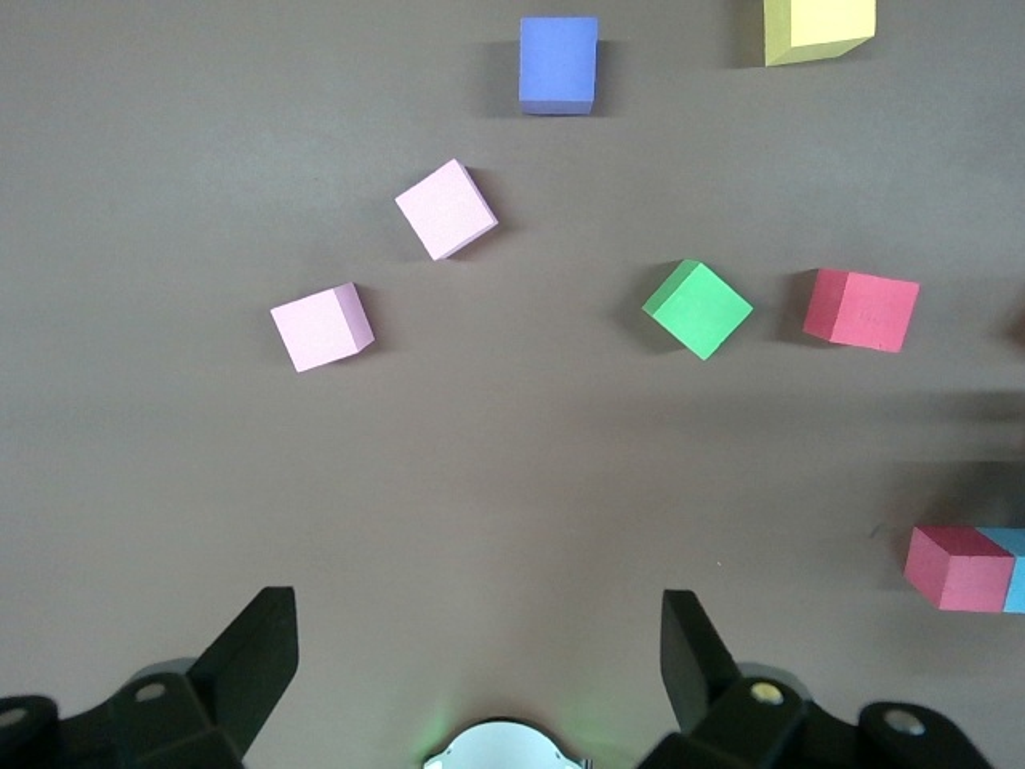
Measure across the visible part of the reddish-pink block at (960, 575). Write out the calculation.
True size ≈ 8.0 cm
Edges: (960, 527), (960, 609)
Apparent size = 609 - 527 = 82 px
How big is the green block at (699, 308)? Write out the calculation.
True size ≈ 7.2 cm
Edges: (667, 280), (729, 336)
Apparent size = √((729 - 667)² + (336 - 280)²) = 84 px
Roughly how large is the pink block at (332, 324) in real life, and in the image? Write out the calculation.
True size ≈ 7.6 cm
Edges: (284, 341), (365, 313)
Apparent size = √((365 - 284)² + (341 - 313)²) = 86 px
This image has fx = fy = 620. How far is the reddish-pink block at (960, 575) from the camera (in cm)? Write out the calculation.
Depth = focal length × true size / apparent size = 620 × 8.0 / 82 = 60.5 cm
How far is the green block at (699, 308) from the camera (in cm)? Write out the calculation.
Depth = focal length × true size / apparent size = 620 × 7.2 / 84 = 53.1 cm
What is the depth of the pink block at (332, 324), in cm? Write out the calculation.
Depth = focal length × true size / apparent size = 620 × 7.6 / 86 = 54.8 cm
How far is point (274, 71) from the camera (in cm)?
54.8
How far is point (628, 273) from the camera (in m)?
0.582
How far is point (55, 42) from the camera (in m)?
0.549
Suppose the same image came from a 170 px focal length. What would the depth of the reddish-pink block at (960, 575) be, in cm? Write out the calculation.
Depth = focal length × true size / apparent size = 170 × 8.0 / 82 = 16.6 cm
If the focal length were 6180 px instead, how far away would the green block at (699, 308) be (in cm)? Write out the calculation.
Depth = focal length × true size / apparent size = 6180 × 7.2 / 84 = 529.7 cm
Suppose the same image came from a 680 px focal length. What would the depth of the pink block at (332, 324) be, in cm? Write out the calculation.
Depth = focal length × true size / apparent size = 680 × 7.6 / 86 = 60.1 cm
